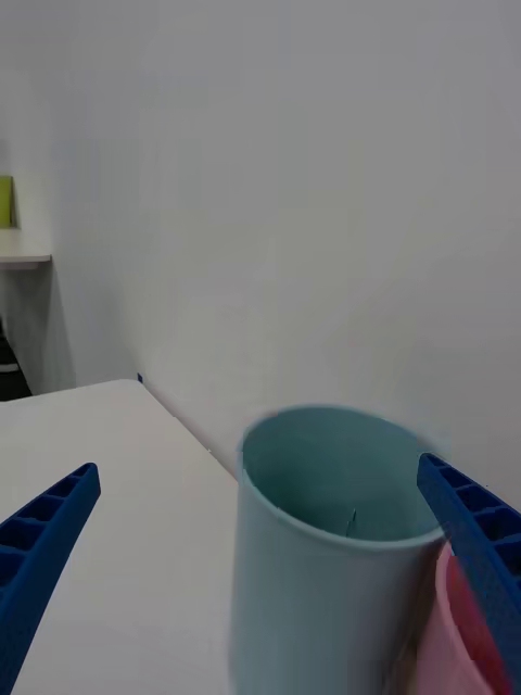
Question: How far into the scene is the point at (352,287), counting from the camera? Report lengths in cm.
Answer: 39.8 cm.

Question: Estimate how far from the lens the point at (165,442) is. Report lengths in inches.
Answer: 27.4 in.

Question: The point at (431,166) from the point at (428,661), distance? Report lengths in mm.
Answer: 322 mm.

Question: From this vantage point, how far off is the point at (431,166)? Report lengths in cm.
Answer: 32.0 cm.

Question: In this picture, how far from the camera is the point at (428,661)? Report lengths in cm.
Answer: 22.5 cm.

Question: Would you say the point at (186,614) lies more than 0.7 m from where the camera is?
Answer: No.

